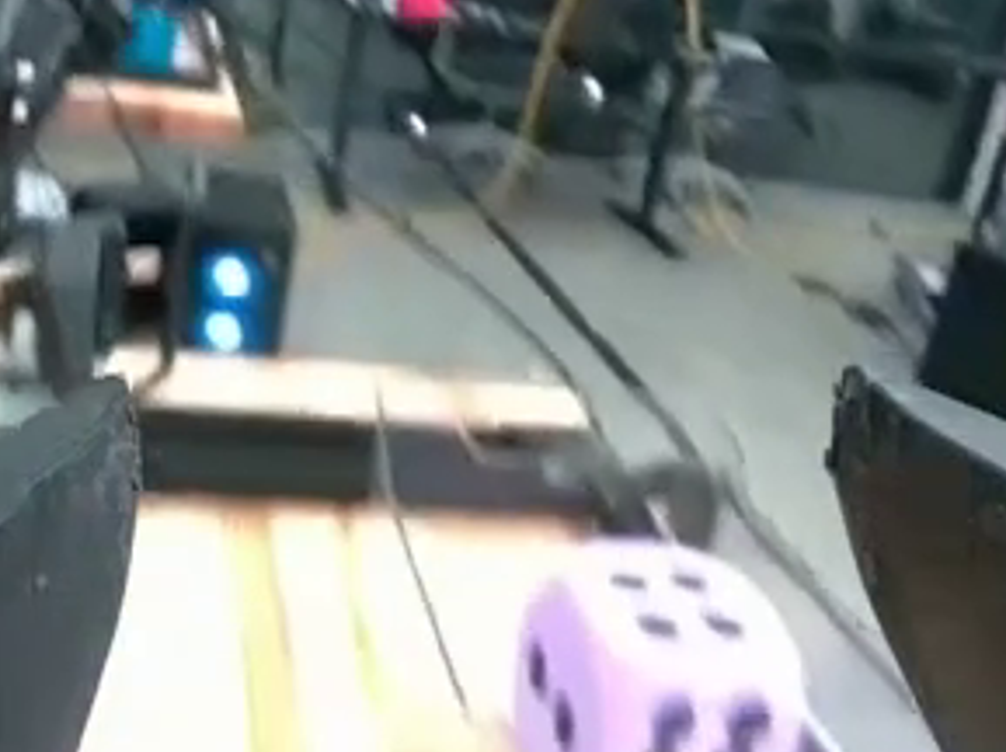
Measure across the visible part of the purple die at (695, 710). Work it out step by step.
Physical size ~ 9.7 cm
Opposite edges: (521, 686), (800, 726)
Size in pixels = sqrt((800 - 521)**2 + (726 - 686)**2) = 282 px
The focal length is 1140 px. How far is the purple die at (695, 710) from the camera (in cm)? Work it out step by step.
Depth = focal length * physical size / size in pixels = 1140 * 9.7 / 282 = 39.2 cm
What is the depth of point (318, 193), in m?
4.106
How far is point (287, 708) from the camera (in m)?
0.441
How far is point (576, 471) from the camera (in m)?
0.636
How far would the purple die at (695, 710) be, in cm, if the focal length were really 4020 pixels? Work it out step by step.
Depth = focal length * physical size / size in pixels = 4020 * 9.7 / 282 = 138.3 cm
